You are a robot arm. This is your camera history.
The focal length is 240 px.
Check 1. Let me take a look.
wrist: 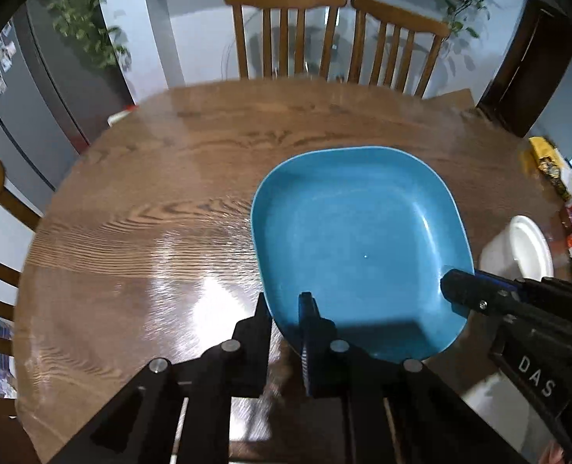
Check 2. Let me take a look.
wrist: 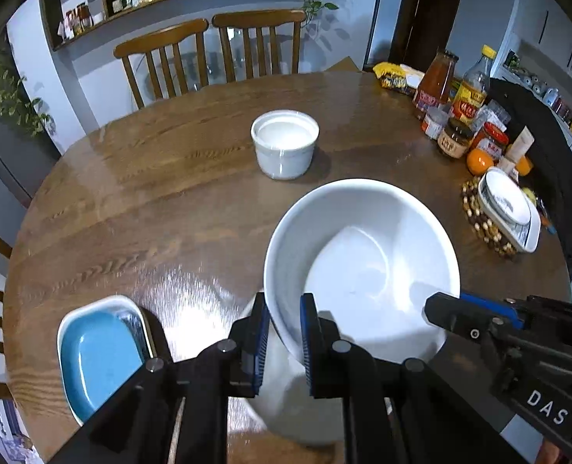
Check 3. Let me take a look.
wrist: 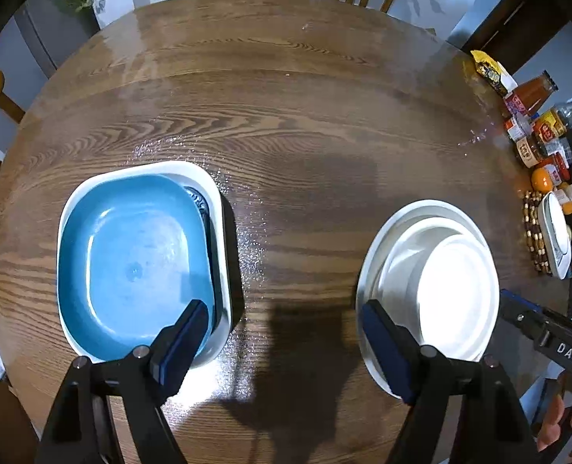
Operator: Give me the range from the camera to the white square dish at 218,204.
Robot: 15.2 centimetres
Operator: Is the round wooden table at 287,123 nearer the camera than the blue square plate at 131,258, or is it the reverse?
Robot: The blue square plate
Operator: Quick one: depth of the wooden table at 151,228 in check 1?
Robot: 20.4 centimetres
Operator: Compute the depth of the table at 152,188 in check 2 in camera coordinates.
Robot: 30.5 centimetres
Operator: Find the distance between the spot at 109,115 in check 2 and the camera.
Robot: 99.0 centimetres
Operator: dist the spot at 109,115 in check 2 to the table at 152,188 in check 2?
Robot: 126.3 centimetres
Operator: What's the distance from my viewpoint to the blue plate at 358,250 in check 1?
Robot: 14.0 centimetres
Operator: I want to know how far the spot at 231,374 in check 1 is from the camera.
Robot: 6.6 centimetres
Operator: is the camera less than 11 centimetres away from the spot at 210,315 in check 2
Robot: No
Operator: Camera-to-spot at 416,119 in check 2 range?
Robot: 43.2 centimetres
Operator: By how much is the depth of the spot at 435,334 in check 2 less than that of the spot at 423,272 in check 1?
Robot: 2.8 centimetres
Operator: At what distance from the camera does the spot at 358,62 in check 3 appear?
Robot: 25.3 centimetres
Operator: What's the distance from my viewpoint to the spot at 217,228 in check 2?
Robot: 27.4 centimetres
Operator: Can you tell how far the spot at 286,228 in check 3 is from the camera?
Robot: 18.4 centimetres
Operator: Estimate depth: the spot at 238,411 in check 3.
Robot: 14.5 centimetres
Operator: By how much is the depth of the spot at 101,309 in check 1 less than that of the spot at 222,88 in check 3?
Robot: 4.4 centimetres
